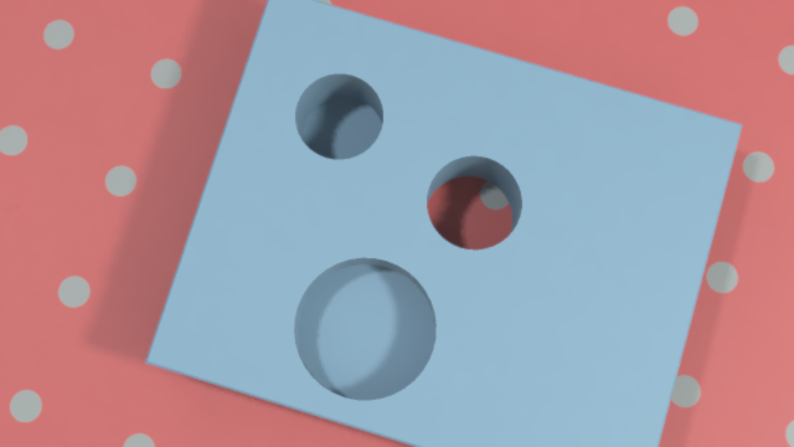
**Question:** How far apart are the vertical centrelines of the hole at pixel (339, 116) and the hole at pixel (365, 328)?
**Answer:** around 5.3 cm

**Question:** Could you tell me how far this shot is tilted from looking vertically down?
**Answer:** around 9°

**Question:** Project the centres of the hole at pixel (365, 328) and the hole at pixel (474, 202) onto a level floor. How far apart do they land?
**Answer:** around 4.1 cm

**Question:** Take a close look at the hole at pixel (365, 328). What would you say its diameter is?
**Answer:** around 3.4 cm

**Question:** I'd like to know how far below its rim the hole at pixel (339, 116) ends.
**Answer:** around 2.1 cm

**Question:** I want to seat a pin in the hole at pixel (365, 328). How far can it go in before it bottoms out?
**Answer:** around 1.2 cm

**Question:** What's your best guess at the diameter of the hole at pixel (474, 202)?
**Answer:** around 2.3 cm

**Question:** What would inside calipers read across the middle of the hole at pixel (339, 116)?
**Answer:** around 2.2 cm

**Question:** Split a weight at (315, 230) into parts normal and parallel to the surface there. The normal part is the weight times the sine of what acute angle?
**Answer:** around 90°

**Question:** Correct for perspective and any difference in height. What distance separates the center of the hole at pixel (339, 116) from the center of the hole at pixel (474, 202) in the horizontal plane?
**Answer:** around 4.0 cm

